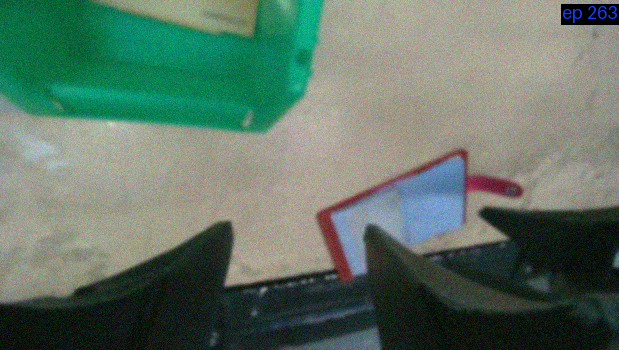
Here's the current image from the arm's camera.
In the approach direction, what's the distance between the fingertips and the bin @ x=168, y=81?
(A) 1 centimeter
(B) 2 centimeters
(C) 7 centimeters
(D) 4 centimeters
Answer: (C) 7 centimeters
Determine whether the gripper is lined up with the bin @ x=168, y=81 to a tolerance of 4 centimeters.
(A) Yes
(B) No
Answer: (B) No
